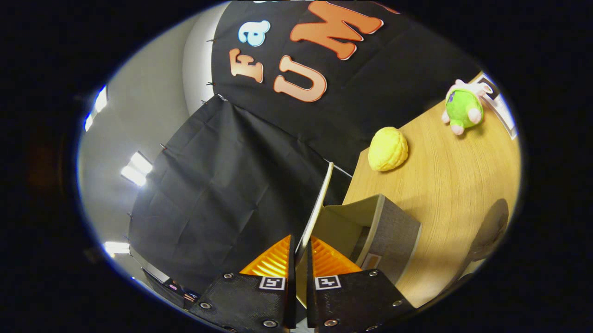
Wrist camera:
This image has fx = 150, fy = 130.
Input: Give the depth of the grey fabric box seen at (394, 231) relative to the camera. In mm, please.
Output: 191 mm.
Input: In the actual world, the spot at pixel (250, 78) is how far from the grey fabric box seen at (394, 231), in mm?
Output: ~1142 mm
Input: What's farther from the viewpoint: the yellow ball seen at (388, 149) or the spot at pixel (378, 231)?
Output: Farther: the yellow ball seen at (388, 149)
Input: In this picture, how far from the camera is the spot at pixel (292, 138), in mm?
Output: It's roughly 1074 mm from the lens.
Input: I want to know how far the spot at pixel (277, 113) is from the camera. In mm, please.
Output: About 1019 mm from the camera.
